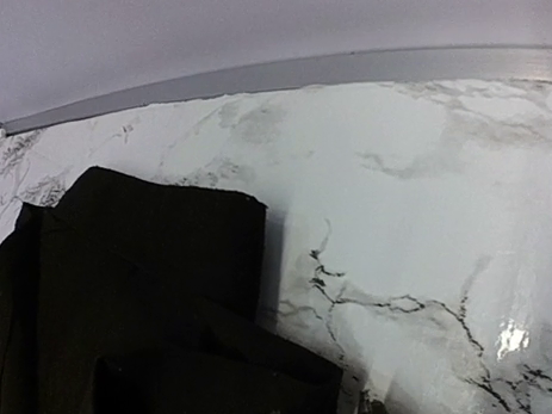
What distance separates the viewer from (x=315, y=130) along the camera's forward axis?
161 mm

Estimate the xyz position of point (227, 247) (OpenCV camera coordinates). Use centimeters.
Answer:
(-1.7, 1.4, 14.3)

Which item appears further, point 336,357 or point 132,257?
point 132,257

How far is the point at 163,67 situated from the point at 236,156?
0.115m

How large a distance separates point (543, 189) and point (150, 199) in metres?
0.154

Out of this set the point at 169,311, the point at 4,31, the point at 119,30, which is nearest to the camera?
the point at 169,311

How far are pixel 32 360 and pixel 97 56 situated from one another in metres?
0.205

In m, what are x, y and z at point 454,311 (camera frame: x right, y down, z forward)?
(0.050, 0.029, 0.105)

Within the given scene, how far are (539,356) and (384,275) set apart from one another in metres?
0.052

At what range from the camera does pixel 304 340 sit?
0.127 metres

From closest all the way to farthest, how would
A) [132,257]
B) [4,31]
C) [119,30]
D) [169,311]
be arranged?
1. [169,311]
2. [132,257]
3. [119,30]
4. [4,31]

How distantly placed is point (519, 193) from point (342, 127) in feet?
0.232

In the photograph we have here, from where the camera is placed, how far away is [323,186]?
14.7cm

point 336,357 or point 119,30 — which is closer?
point 336,357

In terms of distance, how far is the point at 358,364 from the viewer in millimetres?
114

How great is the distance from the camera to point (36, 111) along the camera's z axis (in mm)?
420

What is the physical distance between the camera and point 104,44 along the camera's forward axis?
0.807ft

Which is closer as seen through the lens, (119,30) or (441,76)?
(441,76)

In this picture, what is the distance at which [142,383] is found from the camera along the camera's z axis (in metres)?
0.138

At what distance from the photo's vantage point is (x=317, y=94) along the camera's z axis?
168mm

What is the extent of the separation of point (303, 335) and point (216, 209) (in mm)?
57

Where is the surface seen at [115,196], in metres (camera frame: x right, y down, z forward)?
(-0.081, -0.006, 0.198)

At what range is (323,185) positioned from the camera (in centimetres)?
14.7
